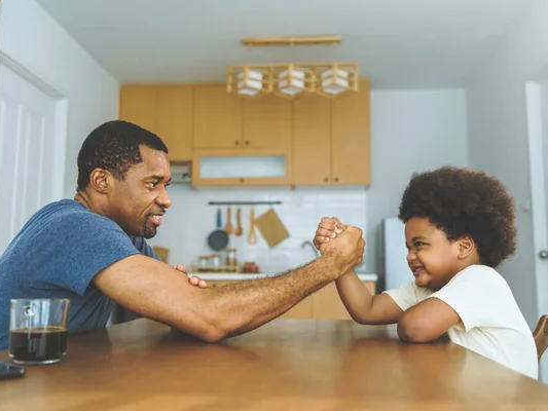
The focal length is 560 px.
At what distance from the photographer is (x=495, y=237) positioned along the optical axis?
1459 mm

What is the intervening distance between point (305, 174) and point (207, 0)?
168 centimetres

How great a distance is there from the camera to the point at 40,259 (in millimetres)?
1154

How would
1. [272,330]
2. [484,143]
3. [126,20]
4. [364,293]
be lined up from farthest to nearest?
[484,143] → [126,20] → [364,293] → [272,330]

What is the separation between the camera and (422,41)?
12.6 ft

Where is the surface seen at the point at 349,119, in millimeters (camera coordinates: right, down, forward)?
(603, -690, 4536)

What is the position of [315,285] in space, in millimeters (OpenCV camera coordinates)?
(87, 169, 1194)

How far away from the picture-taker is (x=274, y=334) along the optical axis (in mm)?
1197

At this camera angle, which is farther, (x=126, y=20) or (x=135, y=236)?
(x=126, y=20)

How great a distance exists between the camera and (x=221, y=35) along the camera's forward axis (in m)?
3.73

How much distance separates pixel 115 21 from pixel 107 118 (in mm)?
1083

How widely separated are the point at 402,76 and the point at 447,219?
330 cm

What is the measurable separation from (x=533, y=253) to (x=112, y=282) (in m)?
3.00

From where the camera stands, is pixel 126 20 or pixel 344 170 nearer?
pixel 126 20

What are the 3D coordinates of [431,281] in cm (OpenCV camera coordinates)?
(41, 20, 148)

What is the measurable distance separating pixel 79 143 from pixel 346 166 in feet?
6.66

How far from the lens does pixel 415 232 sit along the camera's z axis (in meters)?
1.49

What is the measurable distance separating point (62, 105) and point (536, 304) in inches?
129

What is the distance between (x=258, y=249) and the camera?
473 cm

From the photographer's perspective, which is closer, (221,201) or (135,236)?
(135,236)

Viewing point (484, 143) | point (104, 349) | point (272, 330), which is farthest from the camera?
point (484, 143)

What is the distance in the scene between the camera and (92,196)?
1.51m

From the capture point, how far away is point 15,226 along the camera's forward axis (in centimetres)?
327
